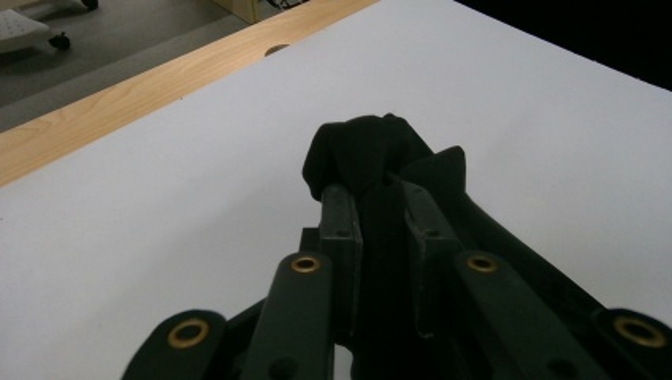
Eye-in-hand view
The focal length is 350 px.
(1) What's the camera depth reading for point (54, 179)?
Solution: about 27.6 cm
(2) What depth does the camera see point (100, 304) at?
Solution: about 22.1 cm
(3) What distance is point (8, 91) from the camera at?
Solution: about 122.5 cm
